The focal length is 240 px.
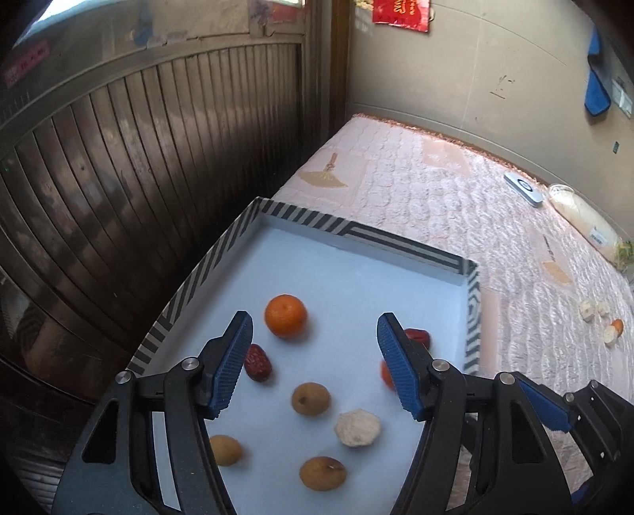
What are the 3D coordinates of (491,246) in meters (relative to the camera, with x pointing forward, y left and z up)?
(0.252, -0.227, 0.016)

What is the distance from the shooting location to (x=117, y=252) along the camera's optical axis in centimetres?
20.9

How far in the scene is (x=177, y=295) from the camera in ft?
0.54

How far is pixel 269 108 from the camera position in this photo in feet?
1.34

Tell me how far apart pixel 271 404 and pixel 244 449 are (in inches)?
1.59

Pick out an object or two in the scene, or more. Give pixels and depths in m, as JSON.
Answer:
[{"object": "tray", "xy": [357, 285], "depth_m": 0.213}, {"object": "pink quilted bed", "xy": [456, 206], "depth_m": 0.299}, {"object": "dark slatted door", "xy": [119, 178], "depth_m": 0.186}]

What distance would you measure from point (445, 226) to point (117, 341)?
435 millimetres

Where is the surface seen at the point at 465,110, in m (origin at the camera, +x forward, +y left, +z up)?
(0.527, -0.456, 0.444)

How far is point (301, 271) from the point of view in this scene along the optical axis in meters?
0.22

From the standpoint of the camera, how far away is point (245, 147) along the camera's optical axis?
1.273ft

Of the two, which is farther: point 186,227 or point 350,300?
point 186,227

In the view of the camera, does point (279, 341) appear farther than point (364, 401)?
Yes

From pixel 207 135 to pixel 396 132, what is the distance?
0.39 m

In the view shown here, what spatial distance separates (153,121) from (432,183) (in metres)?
0.39

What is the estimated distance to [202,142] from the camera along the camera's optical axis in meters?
0.29

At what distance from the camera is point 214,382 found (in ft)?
0.23

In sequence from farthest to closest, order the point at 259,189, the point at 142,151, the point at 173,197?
the point at 259,189 > the point at 173,197 > the point at 142,151

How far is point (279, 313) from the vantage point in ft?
0.55
